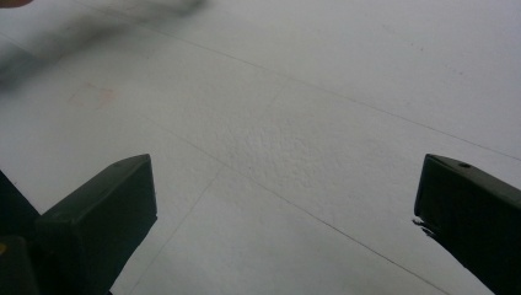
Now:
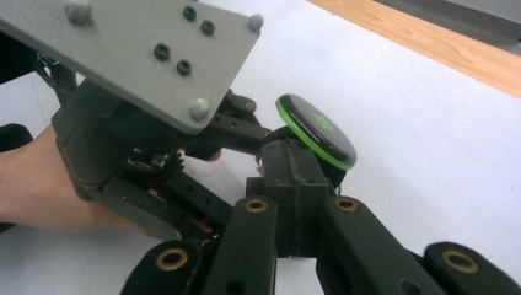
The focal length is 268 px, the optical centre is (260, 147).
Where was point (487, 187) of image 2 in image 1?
out of view
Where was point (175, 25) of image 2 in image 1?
out of view
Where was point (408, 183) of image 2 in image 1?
out of view
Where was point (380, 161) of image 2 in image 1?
out of view
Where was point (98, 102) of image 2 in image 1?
out of view
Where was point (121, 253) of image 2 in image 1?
[86, 59]
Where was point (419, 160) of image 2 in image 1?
out of view
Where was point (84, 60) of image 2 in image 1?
out of view
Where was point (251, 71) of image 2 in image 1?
out of view
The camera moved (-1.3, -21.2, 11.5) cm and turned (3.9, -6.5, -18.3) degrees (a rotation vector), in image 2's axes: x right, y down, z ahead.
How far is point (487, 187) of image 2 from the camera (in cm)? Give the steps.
In image 1: out of view, so can't triangulate
Depth: about 20.9 cm
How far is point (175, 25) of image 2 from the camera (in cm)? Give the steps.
In image 1: out of view, so can't triangulate
Depth: about 6.8 cm
